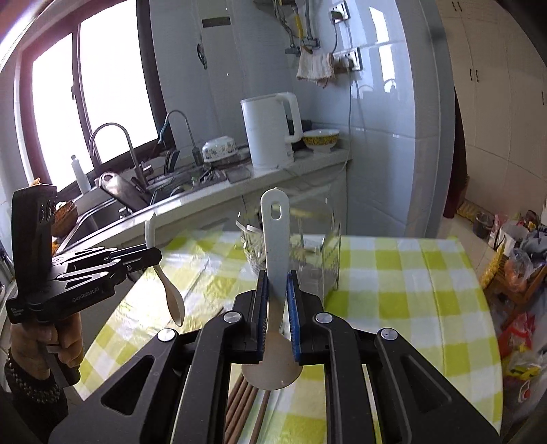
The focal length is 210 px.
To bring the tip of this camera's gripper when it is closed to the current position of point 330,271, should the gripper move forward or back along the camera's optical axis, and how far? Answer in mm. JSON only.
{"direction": "forward", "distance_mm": 180}

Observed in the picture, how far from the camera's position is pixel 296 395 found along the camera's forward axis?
0.220 metres

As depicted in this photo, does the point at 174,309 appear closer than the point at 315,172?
Yes

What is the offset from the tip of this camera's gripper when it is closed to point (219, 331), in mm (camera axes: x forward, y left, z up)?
(-62, 21, -1)

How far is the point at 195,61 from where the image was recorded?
29.87 inches

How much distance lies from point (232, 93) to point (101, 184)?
0.722 meters

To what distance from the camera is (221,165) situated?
2.615 ft

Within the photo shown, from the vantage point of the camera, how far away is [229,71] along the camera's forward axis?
2.644ft

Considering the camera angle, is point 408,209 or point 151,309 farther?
point 408,209

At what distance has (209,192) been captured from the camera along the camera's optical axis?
0.623m

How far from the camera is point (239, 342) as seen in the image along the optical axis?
68mm

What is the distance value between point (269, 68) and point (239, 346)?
1.124m

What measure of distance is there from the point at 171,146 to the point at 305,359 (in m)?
1.225

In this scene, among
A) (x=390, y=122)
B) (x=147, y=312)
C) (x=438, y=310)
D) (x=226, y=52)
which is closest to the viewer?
(x=438, y=310)

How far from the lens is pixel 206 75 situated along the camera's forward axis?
81.0cm

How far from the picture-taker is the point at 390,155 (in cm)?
59.9

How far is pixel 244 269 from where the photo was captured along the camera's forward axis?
17.86 inches

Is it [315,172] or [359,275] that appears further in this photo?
[315,172]

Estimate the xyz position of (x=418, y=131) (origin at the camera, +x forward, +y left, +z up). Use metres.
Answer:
(0.474, -0.430, 0.282)

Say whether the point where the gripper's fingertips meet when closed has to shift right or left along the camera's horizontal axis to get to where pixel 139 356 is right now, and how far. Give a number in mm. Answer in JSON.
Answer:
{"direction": "left", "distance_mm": 46}

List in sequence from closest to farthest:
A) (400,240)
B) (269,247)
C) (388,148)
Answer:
1. (269,247)
2. (400,240)
3. (388,148)

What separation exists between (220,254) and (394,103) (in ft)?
2.195

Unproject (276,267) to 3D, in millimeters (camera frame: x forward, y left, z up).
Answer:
(109, -1, -22)

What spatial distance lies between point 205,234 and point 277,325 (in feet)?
1.685

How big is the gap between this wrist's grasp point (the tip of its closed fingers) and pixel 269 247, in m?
0.035

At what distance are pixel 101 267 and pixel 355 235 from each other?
3.206 feet

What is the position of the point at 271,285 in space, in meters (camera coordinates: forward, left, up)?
(0.113, 0.002, -0.033)
